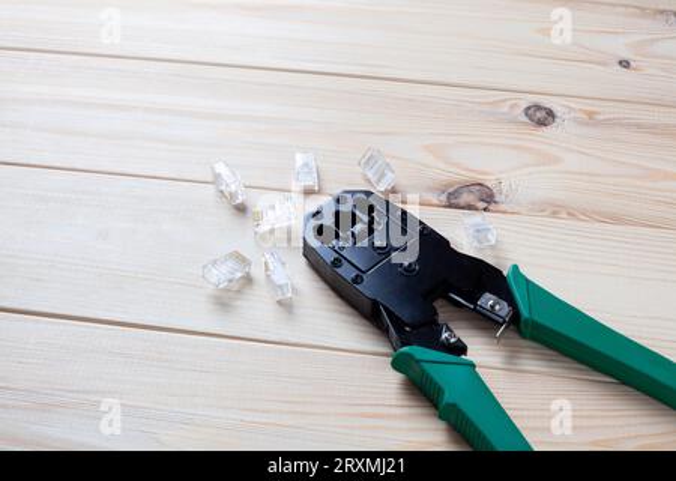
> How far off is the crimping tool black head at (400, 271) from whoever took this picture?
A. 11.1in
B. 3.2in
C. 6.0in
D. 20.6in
D. 20.6in
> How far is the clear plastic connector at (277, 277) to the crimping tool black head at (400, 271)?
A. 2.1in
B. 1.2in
A. 2.1in
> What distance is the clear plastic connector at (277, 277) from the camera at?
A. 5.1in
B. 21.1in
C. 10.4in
B. 21.1in
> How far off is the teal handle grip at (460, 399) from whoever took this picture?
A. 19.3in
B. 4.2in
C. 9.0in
A. 19.3in
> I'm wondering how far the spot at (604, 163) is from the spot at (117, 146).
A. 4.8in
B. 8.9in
B. 8.9in
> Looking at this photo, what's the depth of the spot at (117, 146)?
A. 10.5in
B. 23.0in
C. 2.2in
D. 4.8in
B. 23.0in
